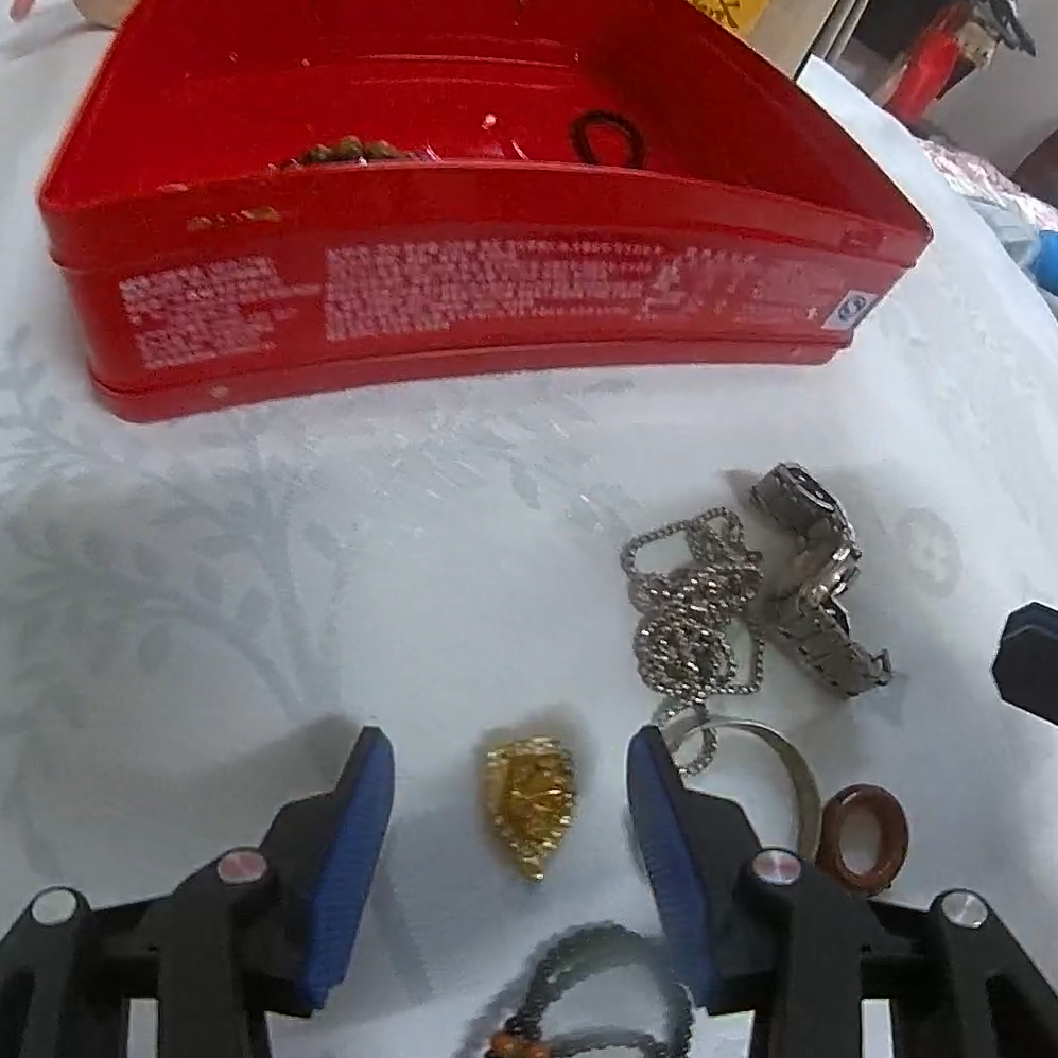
Operator: Can you tell how far the metal watch seen at (811, 570) is from the camera, in centimetres? Digits only.
Robot: 15.4
Operator: I'm about to grab the gold pendant seen at (529, 802). How wide is it, in centimetres? Digits only.
Robot: 2.0
Operator: Could you estimate how far the gold pendant seen at (529, 802) is from the camera, in centimetres? Digits only.
Robot: 12.8
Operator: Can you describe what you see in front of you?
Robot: I see my gripper over a white patterned tablecloth with a gold ornament between its fingers, a silver chain, a watch, a bangle, a brown ring and a dark beaded bracelet around it, and an open red container behind them.
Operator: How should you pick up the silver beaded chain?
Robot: I should grip it gently and lift it slowly, since it is bunched up and could snag on the things next to it.
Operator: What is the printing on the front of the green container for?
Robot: The container with printing on its front is red, not green, and the text is too blurry for me to read.
